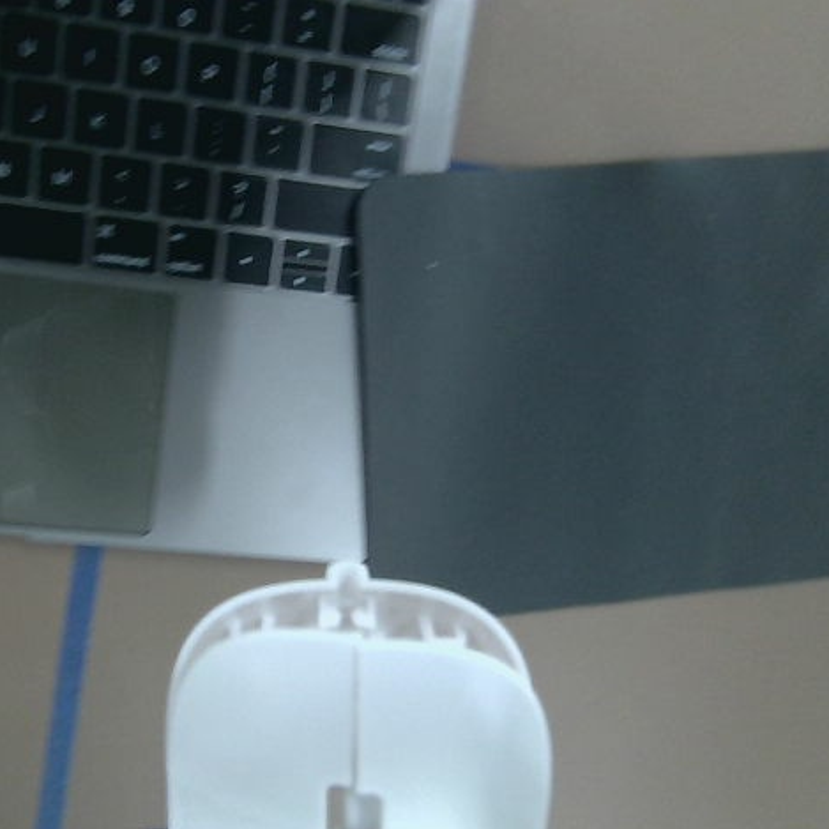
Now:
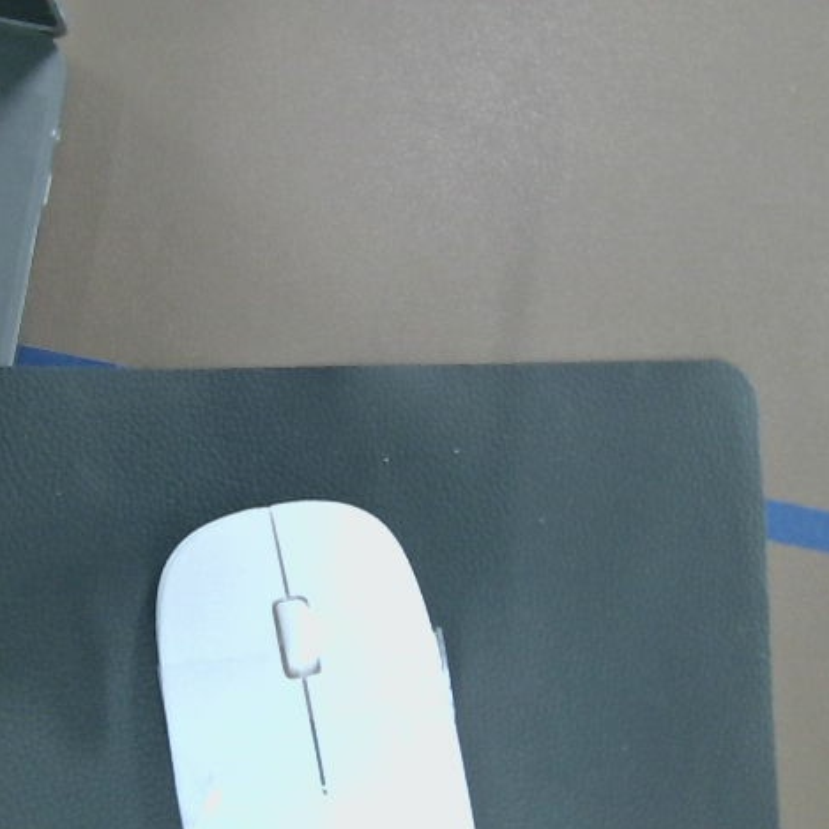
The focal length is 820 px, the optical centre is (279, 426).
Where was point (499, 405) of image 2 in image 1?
[741, 186]
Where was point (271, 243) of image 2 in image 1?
[601, 79]
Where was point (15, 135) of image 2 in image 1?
[444, 8]
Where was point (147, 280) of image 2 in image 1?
[522, 109]
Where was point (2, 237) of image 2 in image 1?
[438, 83]
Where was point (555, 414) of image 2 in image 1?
[775, 191]
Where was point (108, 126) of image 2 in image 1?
out of view
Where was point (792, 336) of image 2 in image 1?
out of view
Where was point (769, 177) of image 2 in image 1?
out of view
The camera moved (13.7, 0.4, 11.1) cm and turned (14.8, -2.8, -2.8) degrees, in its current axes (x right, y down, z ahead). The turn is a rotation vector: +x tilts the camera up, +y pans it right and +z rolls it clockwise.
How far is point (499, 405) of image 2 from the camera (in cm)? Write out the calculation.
Same point in image 1: (741, 186)
Lens distortion: small
With the camera's turn undone = (741, 186) rotated by (-14.8, 2.8, 2.8) degrees = (783, 424)
Shift in x = 783 − 499 = 284 px
Pixels from centre = 783 − 279 = 504 px
Depth = (focal length × move right − pixels from centre × move ahead) / shift = (820 × 13.7 − 504 × 11.1) / 284 = (11234 − 5594.4) / 284 = 5639.6 / 284 = 19.9 cm
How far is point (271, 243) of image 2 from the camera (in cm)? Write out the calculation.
Same point in image 1: (601, 79)
Lens distortion: small
With the camera's turn undone = (601, 79) rotated by (-14.8, 2.8, 2.8) degrees = (635, 320)
Shift in x = 635 − 271 = 364 px
Pixels from centre = 635 − 279 = 356 px
Depth = (focal length × move right − pixels from centre × move ahead) / shift = (820 × 13.7 − 356 × 11.1) / 364 = (11234 − 3951.6) / 364 = 7282.4 / 364 = 20.0 cm
